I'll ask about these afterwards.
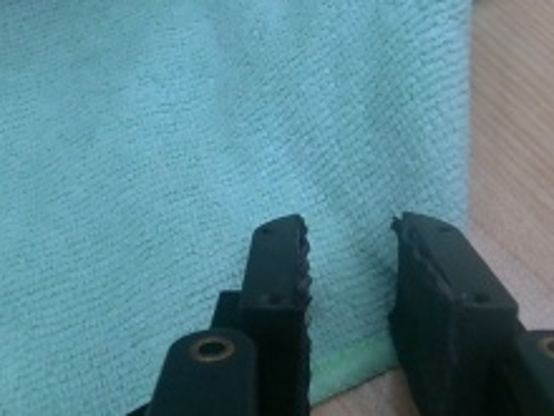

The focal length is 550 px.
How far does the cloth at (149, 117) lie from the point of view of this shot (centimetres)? Approx. 12.8 centimeters.
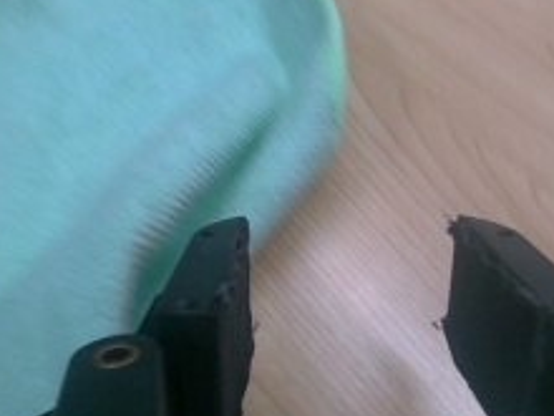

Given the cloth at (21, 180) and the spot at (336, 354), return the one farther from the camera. The cloth at (21, 180).
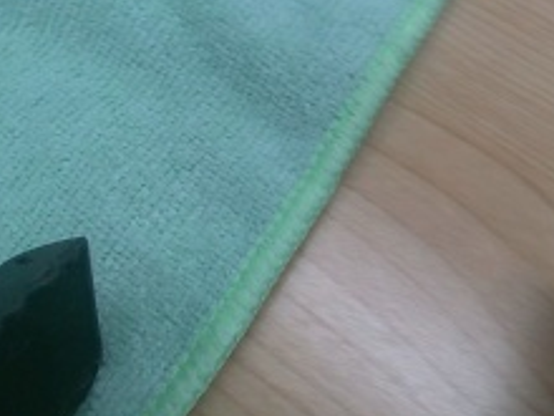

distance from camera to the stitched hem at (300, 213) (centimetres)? Approx. 11.0 centimeters.
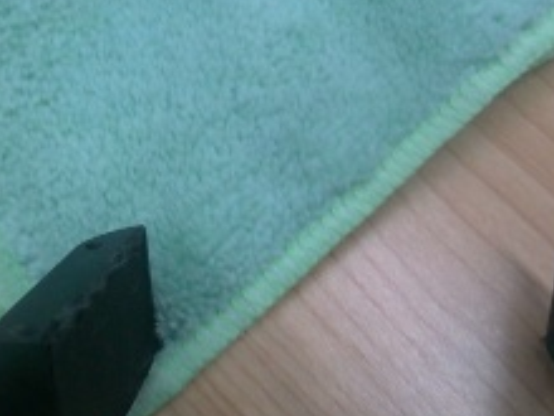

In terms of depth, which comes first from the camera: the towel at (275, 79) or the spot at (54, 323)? The spot at (54, 323).
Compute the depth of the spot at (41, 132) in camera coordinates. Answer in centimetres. Approx. 10.6 centimeters.
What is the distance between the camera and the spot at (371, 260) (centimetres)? Approx. 10.8 centimeters.
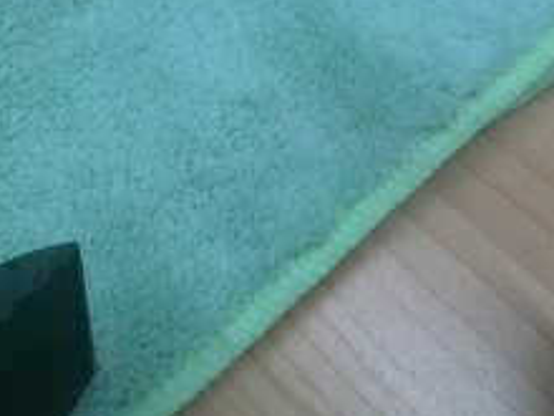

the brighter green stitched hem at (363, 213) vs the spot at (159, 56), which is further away The spot at (159, 56).
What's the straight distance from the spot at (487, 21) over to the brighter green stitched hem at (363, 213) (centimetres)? Approx. 6.2 centimeters.
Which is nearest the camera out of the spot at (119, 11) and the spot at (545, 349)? The spot at (545, 349).
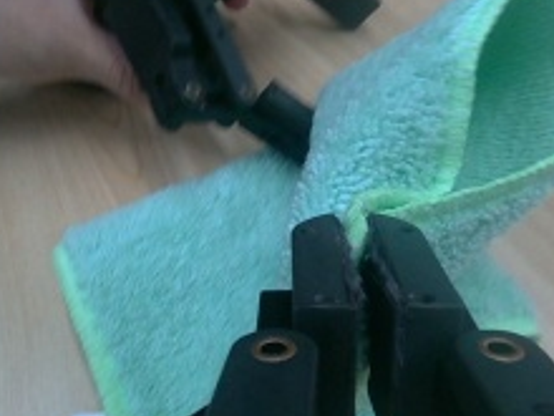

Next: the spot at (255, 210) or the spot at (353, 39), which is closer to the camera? The spot at (255, 210).
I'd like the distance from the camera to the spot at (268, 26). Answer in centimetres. Approx. 30.0 centimeters.
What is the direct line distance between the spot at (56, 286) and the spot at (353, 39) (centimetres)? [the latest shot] Approx. 18.3 centimeters.
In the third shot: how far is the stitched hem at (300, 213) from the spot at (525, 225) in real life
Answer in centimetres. Approx. 4.6 centimeters.
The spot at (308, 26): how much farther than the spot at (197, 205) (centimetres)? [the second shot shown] Approx. 3.0 centimeters.
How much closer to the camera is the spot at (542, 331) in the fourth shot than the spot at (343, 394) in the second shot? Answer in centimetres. 4.5 centimeters.
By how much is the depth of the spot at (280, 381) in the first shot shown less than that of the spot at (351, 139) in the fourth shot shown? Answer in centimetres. 2.7 centimeters.
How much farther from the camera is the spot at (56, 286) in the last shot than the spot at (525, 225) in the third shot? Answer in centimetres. 11.3 centimeters.
